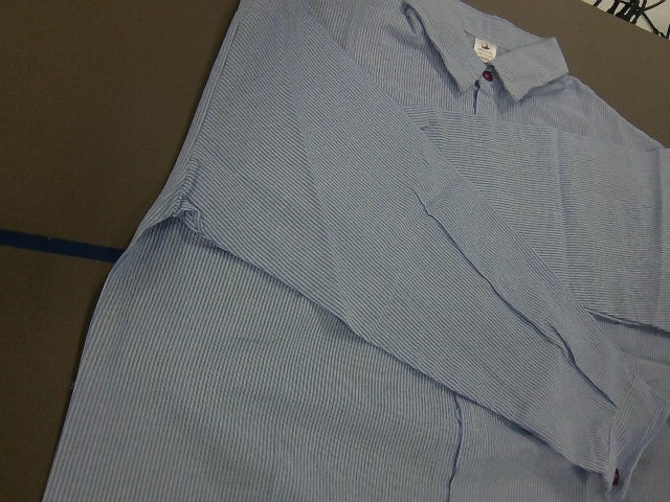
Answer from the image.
Question: the depth at the surface at (388, 90)? Use centimeters. Format: JSON
Answer: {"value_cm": 43.5}

Question: Which sits further from the lens, the surface at (631, 194) or the surface at (193, 192)? Format: JSON
Answer: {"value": "surface at (631, 194)"}

Question: Tell which is farther away: the surface at (381, 228) or the surface at (8, 394). Format: JSON
Answer: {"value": "surface at (381, 228)"}

Question: Say the depth of the surface at (478, 54). Use centimeters. Format: JSON
Answer: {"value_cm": 49.1}

Question: camera to the surface at (227, 377) distance pls
Use centimeters. Format: JSON
Answer: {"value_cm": 32.3}

